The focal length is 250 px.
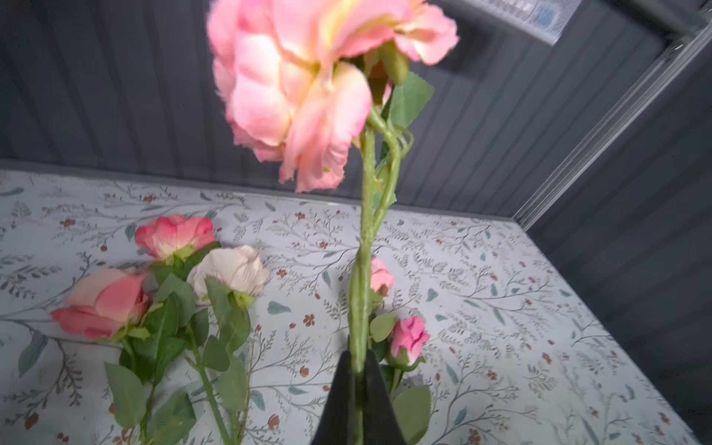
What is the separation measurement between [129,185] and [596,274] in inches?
37.74

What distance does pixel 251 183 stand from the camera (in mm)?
512

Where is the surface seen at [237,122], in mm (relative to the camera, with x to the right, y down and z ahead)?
(-33, -26, 69)

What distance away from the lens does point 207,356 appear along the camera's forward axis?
24.8 cm

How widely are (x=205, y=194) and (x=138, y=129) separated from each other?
133mm

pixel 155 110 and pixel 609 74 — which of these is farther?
pixel 609 74

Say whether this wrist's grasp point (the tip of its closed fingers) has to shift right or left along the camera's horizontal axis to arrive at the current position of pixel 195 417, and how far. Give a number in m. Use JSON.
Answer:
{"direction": "left", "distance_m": 0.151}

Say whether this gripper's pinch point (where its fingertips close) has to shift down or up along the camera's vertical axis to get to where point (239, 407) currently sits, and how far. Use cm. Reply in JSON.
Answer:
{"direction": "down", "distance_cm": 11.9}

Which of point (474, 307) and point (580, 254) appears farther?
point (580, 254)

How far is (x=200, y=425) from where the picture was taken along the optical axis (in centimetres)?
24.1

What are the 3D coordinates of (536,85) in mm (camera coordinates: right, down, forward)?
(349, -249, 483)

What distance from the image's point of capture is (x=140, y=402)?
221 millimetres

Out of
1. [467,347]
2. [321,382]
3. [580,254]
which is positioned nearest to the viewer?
[321,382]

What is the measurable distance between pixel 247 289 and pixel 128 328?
0.113 m

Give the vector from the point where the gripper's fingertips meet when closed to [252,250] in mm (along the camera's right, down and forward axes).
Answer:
(-132, -17, 225)

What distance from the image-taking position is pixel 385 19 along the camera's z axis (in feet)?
0.208

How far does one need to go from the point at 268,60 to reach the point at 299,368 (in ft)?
1.024

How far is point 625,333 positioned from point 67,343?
0.909 m

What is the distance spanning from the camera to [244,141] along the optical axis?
0.075m

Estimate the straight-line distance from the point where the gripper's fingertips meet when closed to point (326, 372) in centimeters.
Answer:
24.4

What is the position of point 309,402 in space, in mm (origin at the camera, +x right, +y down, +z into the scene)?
(-53, 187, 279)

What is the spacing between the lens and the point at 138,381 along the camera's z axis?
0.733 feet

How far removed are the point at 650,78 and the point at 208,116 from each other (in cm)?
84.7

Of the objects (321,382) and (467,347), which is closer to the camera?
(321,382)

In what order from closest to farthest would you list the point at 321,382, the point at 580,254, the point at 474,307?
the point at 321,382
the point at 474,307
the point at 580,254

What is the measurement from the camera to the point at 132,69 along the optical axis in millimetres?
352

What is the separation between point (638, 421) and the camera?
383mm
